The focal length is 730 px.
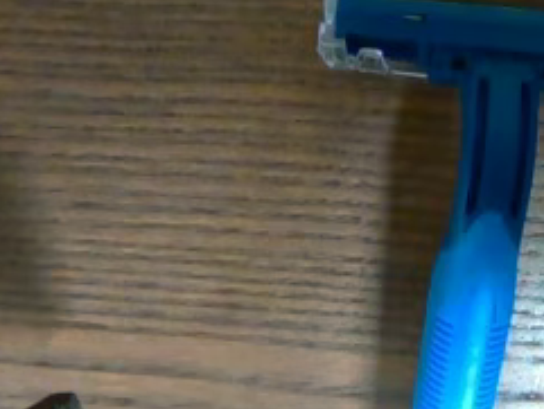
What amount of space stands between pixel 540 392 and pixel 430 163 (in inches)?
1.69

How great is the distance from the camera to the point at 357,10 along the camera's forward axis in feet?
0.273

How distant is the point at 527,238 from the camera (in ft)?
0.336

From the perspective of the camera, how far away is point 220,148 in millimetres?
103

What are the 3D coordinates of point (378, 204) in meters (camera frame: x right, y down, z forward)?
(0.015, 0.000, 0.103)

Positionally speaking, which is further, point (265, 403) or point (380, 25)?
point (265, 403)

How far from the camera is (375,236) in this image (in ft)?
0.346

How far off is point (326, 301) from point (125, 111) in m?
0.039

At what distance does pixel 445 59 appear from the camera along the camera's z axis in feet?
0.273

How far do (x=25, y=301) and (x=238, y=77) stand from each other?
1.88 inches

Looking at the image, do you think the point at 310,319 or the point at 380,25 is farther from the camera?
the point at 310,319

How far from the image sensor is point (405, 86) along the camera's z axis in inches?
3.78

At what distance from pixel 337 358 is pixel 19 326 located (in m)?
0.048

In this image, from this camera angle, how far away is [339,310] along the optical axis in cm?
11.1

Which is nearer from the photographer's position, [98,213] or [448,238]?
[448,238]

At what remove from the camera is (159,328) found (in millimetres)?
116

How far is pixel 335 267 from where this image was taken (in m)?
0.108

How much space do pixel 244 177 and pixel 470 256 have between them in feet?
0.115

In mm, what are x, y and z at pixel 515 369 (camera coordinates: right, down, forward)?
(38, 26, 111)

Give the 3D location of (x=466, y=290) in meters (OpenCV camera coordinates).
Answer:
(0.023, 0.010, 0.087)
